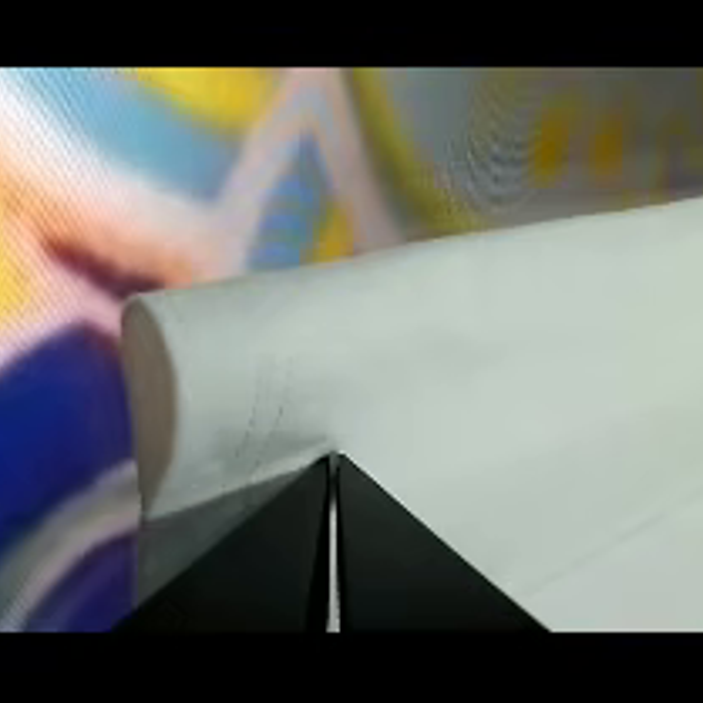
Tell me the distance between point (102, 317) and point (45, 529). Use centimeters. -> 3.6 centimeters
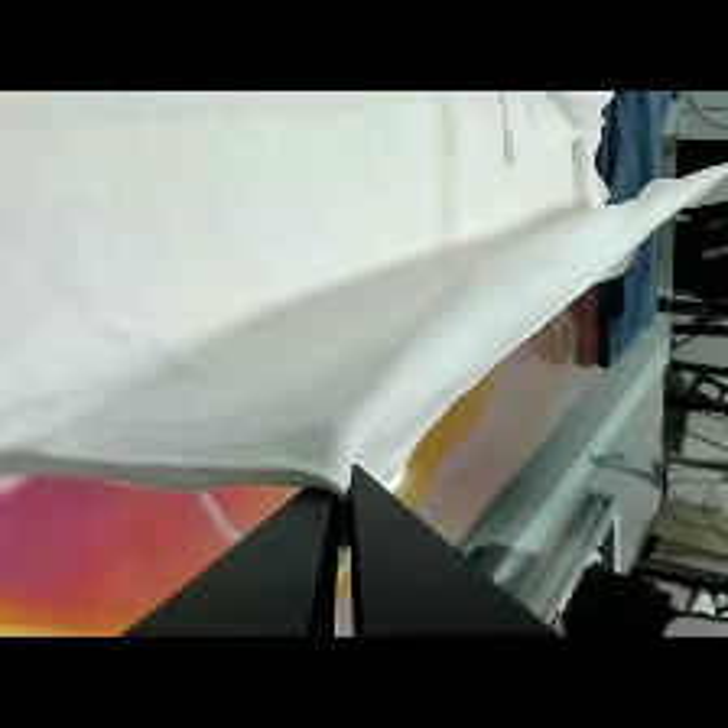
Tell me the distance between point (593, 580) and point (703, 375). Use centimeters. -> 232.3 centimeters
